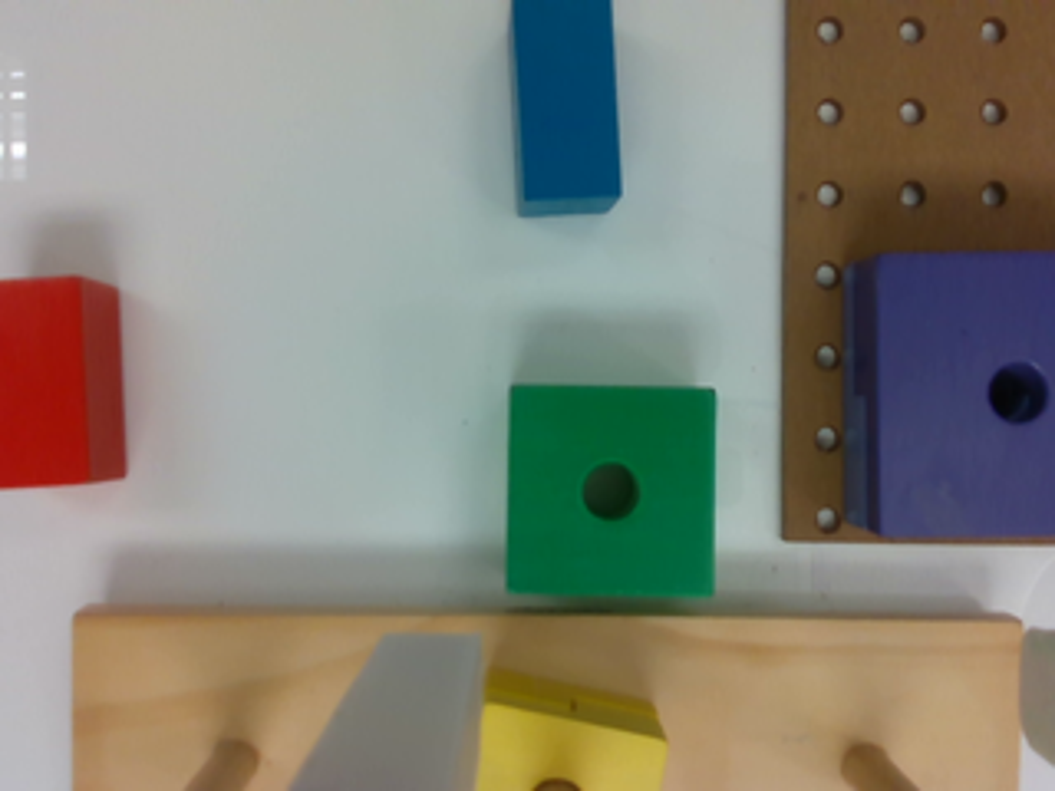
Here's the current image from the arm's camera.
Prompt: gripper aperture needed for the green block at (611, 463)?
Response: 5.8 centimetres

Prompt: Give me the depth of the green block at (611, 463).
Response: 29.1 centimetres

